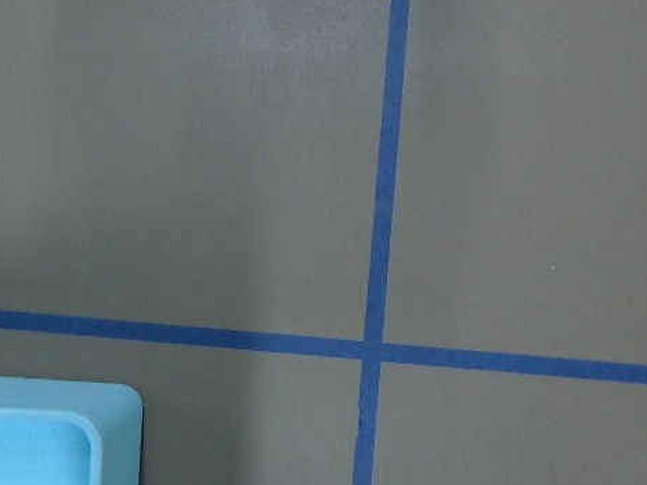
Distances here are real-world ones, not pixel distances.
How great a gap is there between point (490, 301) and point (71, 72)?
27.0cm

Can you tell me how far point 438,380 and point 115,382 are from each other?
0.182 m

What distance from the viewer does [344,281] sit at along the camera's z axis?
1.184 ft

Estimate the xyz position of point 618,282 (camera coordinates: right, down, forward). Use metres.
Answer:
(0.164, 0.022, 0.368)

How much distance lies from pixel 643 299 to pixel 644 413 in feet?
0.209

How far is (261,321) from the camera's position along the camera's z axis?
359 mm

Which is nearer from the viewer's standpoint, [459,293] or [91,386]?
[91,386]

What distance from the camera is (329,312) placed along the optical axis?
1.183 ft

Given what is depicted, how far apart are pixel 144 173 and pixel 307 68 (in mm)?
110

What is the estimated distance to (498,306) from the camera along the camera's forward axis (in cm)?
36.5

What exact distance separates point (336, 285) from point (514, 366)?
10.9 cm

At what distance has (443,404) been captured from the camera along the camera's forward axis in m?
0.364

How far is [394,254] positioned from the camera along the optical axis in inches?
14.25

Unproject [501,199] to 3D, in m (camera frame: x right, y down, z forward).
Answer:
(0.099, -0.024, 0.364)

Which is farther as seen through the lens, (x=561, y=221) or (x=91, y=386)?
(x=561, y=221)

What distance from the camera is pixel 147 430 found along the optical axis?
14.00 inches

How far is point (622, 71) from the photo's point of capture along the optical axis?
36.7cm

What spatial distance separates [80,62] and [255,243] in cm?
14.4

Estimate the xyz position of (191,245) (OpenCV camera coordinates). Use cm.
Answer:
(-7.5, 0.2, 35.7)

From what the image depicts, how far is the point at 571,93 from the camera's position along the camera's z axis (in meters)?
0.366
